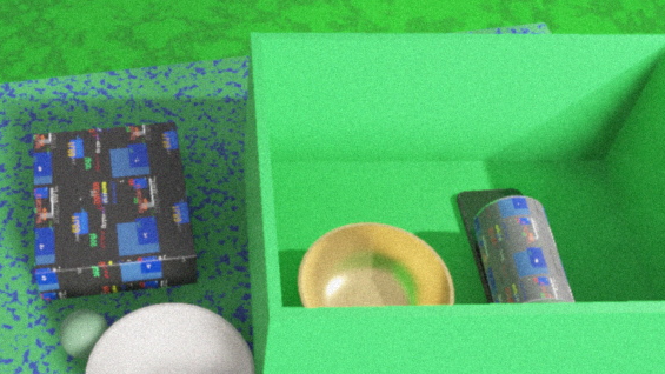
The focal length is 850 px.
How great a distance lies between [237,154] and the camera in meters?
0.903

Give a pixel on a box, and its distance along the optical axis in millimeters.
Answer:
(111,212), 777 millimeters

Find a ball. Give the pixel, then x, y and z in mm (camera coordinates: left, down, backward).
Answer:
(81, 333), at (212, 124, -700)

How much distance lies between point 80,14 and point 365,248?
1862 mm

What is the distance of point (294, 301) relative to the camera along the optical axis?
31.12 inches

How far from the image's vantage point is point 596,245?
2.878 ft

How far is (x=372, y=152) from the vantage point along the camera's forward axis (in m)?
0.903

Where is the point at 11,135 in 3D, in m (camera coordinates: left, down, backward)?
(0.342, -0.055, -0.883)

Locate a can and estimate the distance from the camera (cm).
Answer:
(520, 253), 76.6 cm

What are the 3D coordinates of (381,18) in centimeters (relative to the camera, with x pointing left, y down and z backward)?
(-14.3, -49.6, -255.0)

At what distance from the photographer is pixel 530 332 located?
633mm

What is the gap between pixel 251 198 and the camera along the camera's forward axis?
0.779m

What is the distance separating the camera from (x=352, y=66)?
0.806 meters

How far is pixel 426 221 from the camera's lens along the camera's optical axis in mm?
871
